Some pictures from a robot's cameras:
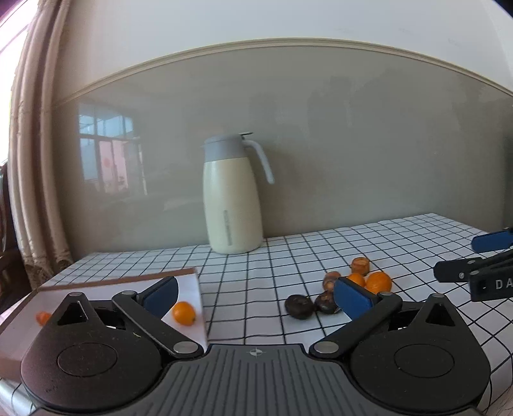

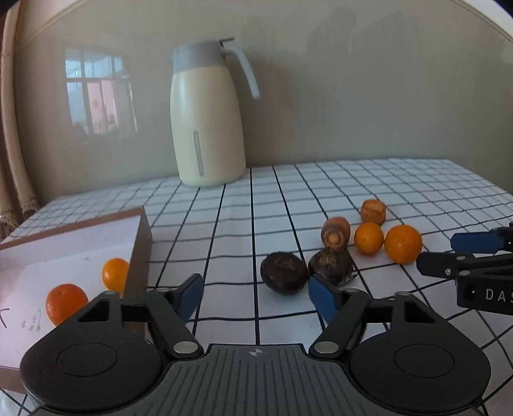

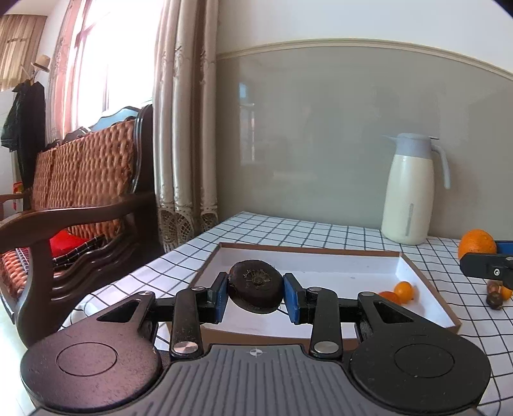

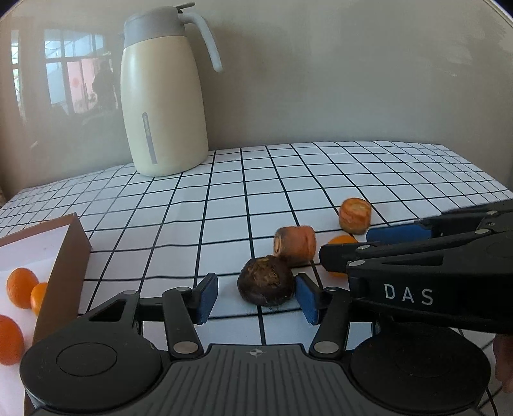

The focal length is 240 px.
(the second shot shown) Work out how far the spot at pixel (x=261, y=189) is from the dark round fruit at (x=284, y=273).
About 23.0 centimetres

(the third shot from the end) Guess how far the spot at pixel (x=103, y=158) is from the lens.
About 49.4 centimetres

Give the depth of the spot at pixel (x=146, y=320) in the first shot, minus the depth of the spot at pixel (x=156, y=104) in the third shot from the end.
-37.5 centimetres

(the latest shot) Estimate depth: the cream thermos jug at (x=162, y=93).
About 28.1 centimetres

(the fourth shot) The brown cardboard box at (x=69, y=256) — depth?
About 15.9 centimetres

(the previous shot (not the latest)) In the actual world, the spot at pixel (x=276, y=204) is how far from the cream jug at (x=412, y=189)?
About 40.5 centimetres

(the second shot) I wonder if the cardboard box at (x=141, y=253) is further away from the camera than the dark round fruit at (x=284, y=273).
Yes

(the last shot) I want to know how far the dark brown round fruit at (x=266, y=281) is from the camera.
About 14.4 centimetres

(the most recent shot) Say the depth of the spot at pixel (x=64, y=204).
About 30.7 centimetres

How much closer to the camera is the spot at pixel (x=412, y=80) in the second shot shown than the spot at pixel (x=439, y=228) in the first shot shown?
8.2 centimetres

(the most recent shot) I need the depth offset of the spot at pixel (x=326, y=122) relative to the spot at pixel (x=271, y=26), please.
About 11.4 centimetres

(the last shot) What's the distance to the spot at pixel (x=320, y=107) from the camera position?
About 41.7 centimetres

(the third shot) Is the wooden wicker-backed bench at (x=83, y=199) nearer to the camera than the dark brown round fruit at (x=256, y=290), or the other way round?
The dark brown round fruit

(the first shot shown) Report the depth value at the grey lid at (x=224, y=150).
About 50.7 centimetres

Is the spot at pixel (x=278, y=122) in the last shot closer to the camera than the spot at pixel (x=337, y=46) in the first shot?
Yes

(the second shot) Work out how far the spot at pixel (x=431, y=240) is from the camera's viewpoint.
About 22.3 centimetres

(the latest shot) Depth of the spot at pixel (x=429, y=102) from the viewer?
About 40.9 centimetres

